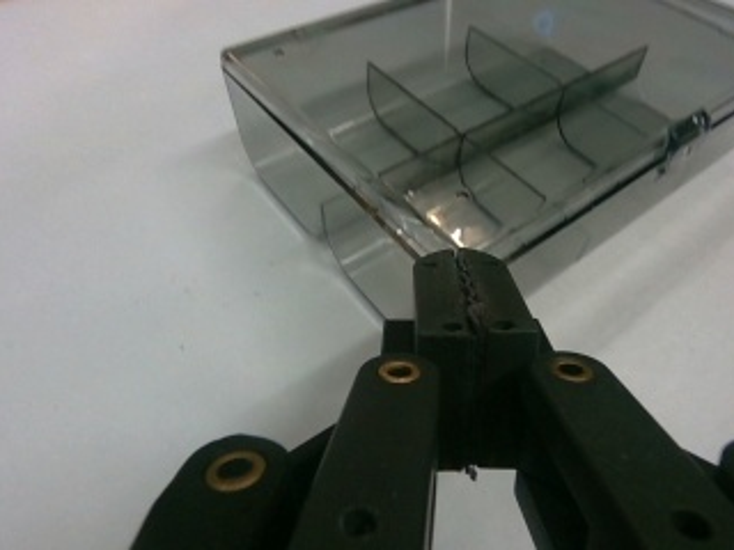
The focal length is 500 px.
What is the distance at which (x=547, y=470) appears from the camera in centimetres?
6.8

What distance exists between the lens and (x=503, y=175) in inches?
8.07

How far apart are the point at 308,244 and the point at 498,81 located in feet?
0.420

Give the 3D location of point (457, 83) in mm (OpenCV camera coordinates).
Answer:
(45, -95, 244)

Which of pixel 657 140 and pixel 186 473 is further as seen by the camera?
pixel 657 140

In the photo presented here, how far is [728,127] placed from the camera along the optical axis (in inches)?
6.54

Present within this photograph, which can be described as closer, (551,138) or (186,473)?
(186,473)

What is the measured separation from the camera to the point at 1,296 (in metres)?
0.172

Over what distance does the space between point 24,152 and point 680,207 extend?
0.893 ft

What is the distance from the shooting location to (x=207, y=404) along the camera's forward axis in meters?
0.148

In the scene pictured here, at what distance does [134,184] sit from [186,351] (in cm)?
8.3

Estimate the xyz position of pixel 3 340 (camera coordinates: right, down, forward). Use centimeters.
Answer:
(-11.1, 2.0, 16.2)

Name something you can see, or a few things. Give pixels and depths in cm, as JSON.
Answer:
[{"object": "small metal latch", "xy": [684, 129], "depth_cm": 14.7}, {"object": "box", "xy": [496, 127], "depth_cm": 19.7}]

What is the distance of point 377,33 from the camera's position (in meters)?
0.200

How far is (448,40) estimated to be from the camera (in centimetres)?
22.6

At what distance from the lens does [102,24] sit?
281mm

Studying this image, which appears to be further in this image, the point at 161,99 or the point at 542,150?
the point at 161,99

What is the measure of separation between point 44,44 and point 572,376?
1.006 feet
